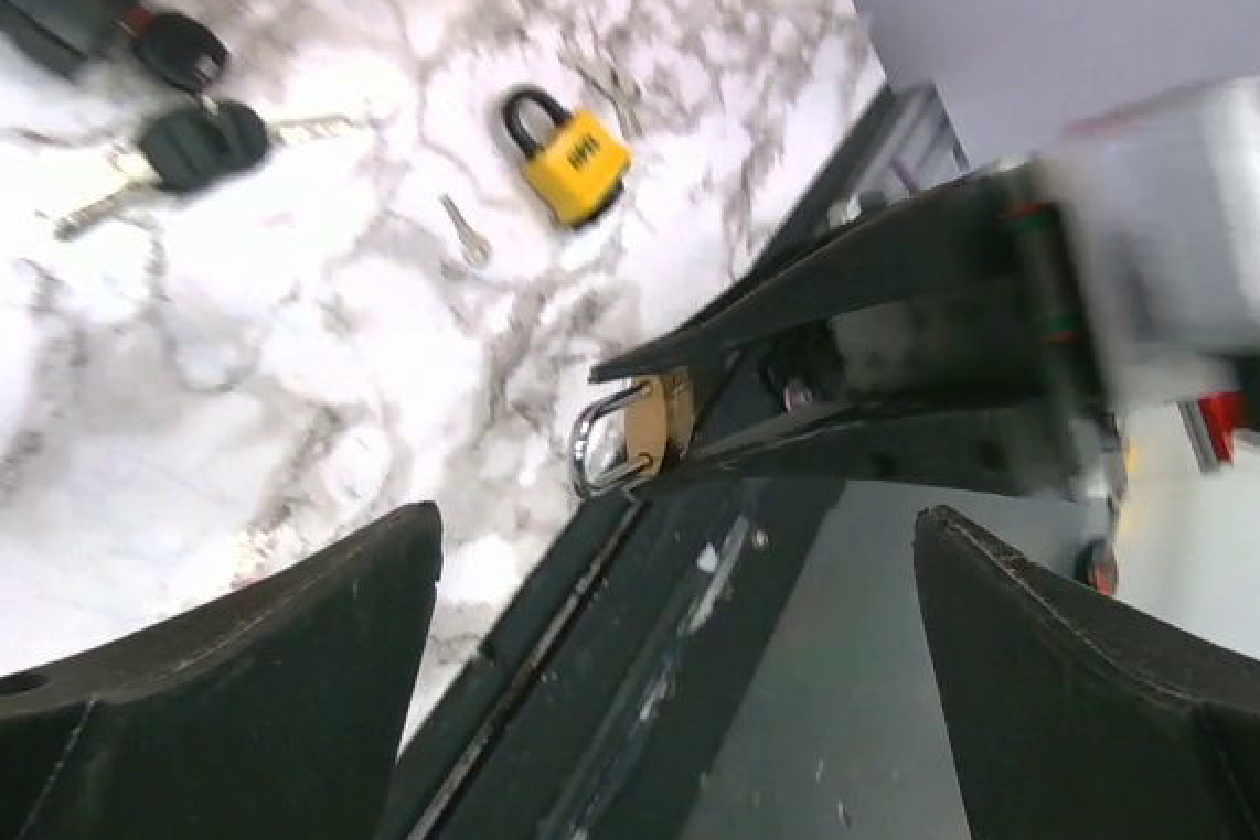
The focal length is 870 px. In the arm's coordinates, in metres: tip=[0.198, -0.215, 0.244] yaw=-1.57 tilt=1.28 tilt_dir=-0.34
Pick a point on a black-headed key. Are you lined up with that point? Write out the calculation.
Black-headed key: pixel (173, 47)
Going straight down, the gripper lands at: (207, 577)
Gap right in the picture ≈ -0.043 m
Gap up in the picture ≈ 0.173 m
Picture right, in the arm's axes = (cos(yaw), sin(yaw)) = (cos(-1.57), sin(-1.57)) = (0.001, -1.000)
Picture up, in the arm's axes = (-sin(yaw), cos(yaw)) = (1.000, 0.001)
Move = gap right · picture right + gap up · picture up = -0.043 · (0.001, -1.000) + 0.173 · (1.000, 0.001) = (0.173, 0.043) m
Goal = tip + move = (0.198, -0.215) + (0.173, 0.043) = (0.371, -0.172) m
Length of the move = √(0.173² + 0.043²) = 0.178 m
Lined up (within 0.02 m)? 0.178 ≥ 0.02, so no
